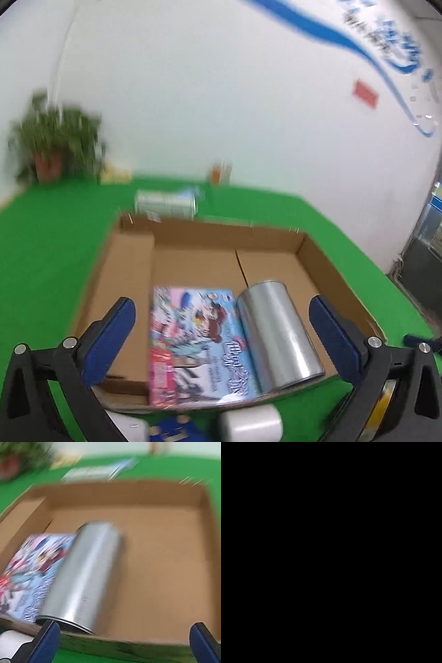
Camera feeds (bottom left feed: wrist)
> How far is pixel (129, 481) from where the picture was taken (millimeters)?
Approximately 421 millimeters.
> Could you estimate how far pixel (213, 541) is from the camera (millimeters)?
Roughly 284 millimeters.
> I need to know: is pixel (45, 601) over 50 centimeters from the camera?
nope
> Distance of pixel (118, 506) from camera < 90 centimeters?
yep
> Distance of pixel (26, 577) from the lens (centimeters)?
Estimated at 27.7 centimeters.
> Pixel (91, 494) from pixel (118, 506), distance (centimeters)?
Somewhere around 7.1 centimeters.
